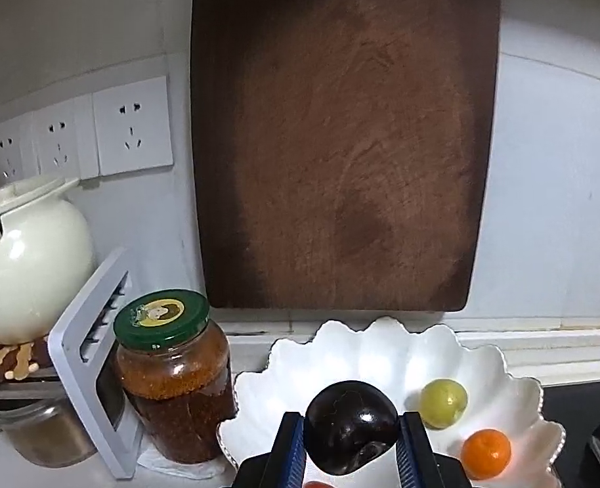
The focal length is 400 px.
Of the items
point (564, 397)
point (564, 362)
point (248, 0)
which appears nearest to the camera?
point (248, 0)

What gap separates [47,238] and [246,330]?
9.74 inches

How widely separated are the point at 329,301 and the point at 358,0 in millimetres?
286

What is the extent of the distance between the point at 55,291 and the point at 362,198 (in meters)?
0.285

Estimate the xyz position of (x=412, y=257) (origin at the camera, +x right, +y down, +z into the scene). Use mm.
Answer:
(106, 11, 374)

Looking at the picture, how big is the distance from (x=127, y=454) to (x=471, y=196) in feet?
1.300

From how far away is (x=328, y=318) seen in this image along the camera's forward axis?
1.444 ft

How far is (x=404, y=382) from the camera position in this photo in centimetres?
40.1

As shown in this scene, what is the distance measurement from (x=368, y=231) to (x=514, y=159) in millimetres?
169

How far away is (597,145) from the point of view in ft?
1.126

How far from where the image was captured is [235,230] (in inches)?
14.93

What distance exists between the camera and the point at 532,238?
39.0cm

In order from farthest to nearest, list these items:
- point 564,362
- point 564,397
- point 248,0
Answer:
point 564,362 → point 564,397 → point 248,0

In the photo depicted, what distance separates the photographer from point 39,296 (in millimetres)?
292

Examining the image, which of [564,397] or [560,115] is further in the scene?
[564,397]

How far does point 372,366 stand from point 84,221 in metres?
0.337

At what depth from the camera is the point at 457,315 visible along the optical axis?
43.3 cm

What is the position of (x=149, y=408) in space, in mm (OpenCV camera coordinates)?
(-126, 127, 293)

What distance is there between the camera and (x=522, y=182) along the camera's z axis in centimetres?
37.0

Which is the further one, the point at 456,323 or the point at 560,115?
the point at 456,323

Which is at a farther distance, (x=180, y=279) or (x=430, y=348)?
(x=180, y=279)

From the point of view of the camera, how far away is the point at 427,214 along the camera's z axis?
35.9 centimetres

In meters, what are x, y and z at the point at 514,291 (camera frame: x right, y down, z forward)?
(0.247, 0.048, 0.417)
